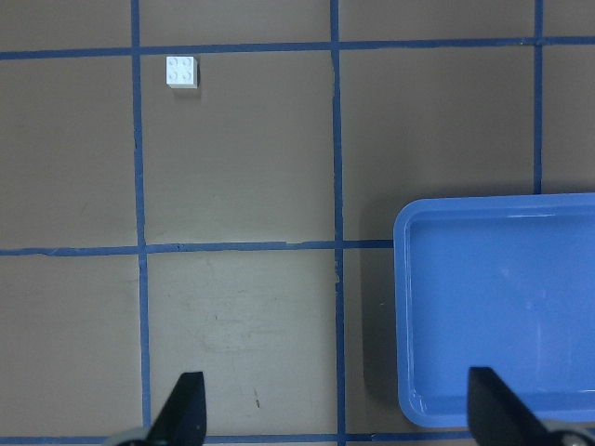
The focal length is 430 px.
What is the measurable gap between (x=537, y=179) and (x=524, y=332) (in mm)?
186

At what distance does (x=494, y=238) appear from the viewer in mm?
521

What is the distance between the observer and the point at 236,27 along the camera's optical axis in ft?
1.71

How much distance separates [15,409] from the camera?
1.761 feet

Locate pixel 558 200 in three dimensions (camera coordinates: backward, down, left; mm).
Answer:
(-489, -28, -294)

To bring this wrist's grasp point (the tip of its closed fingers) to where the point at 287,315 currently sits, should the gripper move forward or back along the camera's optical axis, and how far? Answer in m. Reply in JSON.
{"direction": "forward", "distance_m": 0.369}

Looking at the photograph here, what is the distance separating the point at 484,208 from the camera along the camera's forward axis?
1.603 ft

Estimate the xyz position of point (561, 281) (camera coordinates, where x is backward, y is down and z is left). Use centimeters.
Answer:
(-52.1, 6.8, -31.6)

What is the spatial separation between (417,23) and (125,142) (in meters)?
0.38

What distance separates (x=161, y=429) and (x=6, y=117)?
1.831ft

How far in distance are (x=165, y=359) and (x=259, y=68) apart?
0.38 meters

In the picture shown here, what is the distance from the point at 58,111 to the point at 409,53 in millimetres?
433

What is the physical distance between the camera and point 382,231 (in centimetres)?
52.5

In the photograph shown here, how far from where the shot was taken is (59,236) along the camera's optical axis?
53.0 cm

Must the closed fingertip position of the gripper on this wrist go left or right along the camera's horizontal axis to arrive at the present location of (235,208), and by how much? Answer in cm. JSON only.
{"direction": "left", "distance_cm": 9.1}

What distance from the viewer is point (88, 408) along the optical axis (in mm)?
536

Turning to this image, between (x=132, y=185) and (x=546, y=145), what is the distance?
1.654 ft

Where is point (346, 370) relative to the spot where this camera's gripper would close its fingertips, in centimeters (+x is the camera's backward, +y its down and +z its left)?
(-37.0, 12.2, -4.5)

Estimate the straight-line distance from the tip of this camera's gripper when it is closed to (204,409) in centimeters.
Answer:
4.7

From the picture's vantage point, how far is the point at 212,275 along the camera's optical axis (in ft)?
1.74

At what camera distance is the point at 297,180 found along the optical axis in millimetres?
525

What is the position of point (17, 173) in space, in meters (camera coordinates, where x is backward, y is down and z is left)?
(-0.529, -0.063, 0.348)
